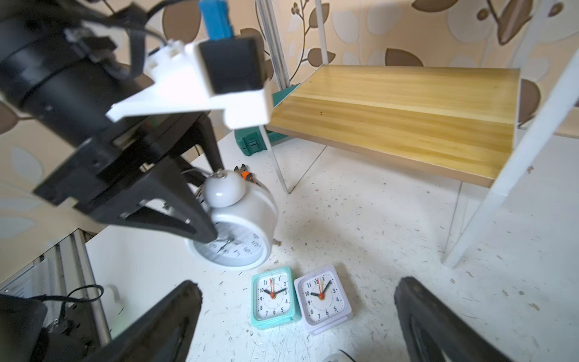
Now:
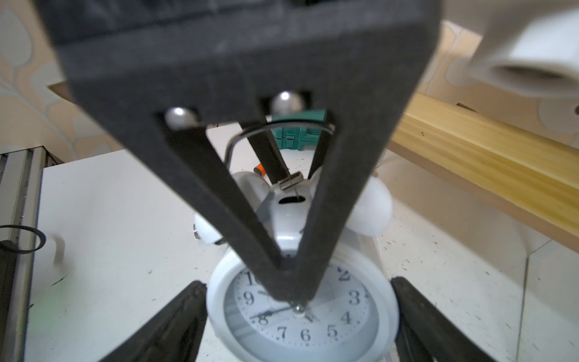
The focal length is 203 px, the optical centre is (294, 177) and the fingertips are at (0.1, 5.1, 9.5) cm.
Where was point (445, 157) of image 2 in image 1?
[333, 128]
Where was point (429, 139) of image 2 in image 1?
[326, 116]
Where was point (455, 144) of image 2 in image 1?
[345, 111]
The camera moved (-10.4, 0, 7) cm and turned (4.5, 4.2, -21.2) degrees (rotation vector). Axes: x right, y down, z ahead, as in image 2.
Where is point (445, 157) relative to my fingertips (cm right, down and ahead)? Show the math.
In image 1: (333, 128)
Lens distortion: small
Without the rotation = (333, 128) rotated by (-4.5, -4.2, 21.2) degrees = (329, 159)
Shift in x = 329 - 445 = -116 px
Pixels from centre = 329 - 294 = 35 px
Depth = (focal length · move right - pixels from centre · move ahead) / shift = (203 · (-10.4) - 35 · 7) / (-116) = (-2111.2 - 245) / (-116) = -2356.2 / (-116) = 20.3 cm
Right of the camera = (x - centre x) · depth / focal length = (445 - 294) · 20.3 / 203 = 15.1 cm
Down from the camera = (y - centre y) · depth / focal length = (157 - 177) · 20.3 / 203 = -2.0 cm
Offset = (right, down, depth) - fingertips = (15.1, -2.0, 20.3) - (0.1, 5.1, 9.5) = (15.0, -7.1, 10.8) cm
If I closed now, would that point be between the fingertips? no
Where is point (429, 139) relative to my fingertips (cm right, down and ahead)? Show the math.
In image 1: (326, 116)
Lens distortion: small
Without the rotation = (326, 116) rotated by (-4.5, -4.2, 21.2) degrees = (327, 146)
Shift in x = 327 - 429 = -102 px
Pixels from centre = 327 - 294 = 33 px
Depth = (focal length · move right - pixels from centre · move ahead) / shift = (203 · (-10.4) - 33 · 7) / (-102) = (-2111.2 - 231) / (-102) = -2342.2 / (-102) = 23.0 cm
Right of the camera ≈ 15.3 cm
Down from the camera ≈ -4.0 cm
Offset = (right, down, depth) - fingertips = (15.3, -4.0, 23.0) - (0.1, 5.1, 9.5) = (15.2, -9.1, 13.5) cm
If I closed now, would that point be between the fingertips? no
